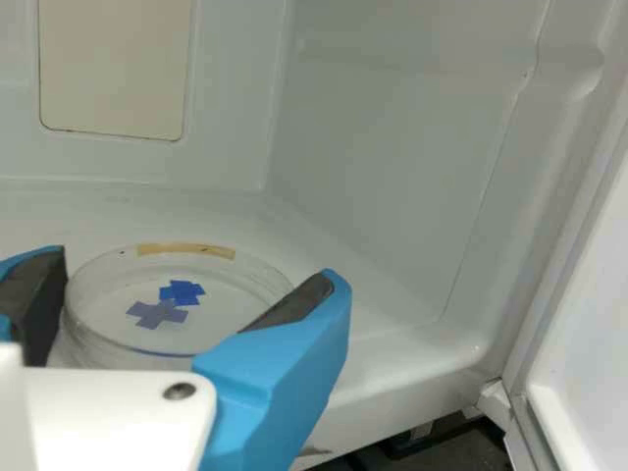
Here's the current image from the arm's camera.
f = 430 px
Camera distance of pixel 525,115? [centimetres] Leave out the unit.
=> 20.1
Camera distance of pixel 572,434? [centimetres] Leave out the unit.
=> 15.8
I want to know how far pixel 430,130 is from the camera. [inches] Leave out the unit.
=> 9.8
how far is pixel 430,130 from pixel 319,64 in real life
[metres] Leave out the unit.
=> 0.128
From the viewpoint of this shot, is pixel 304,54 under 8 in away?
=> no
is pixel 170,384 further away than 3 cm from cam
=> yes
